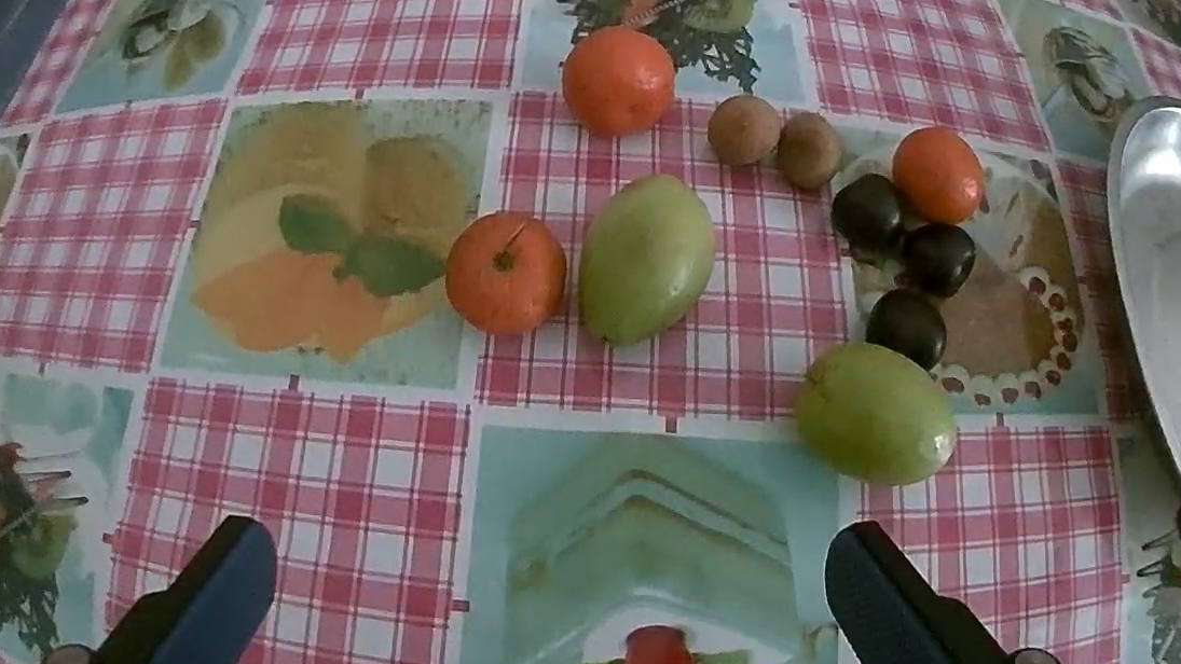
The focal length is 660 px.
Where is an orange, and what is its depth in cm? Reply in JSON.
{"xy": [620, 77], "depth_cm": 20.6}
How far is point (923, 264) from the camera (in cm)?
19.8
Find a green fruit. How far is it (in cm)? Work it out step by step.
Pixel: (650, 237)
Opposite edges: (589, 330), (695, 194)
Size in the image = √((695 - 589)² + (330 - 194)²) = 172 px
Physical size ≈ 5.1 cm
Depth = focal length · physical size / size in the image = 660 · 5.1 / 172 = 19.6 cm
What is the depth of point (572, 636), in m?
0.175
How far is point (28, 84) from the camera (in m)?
0.269
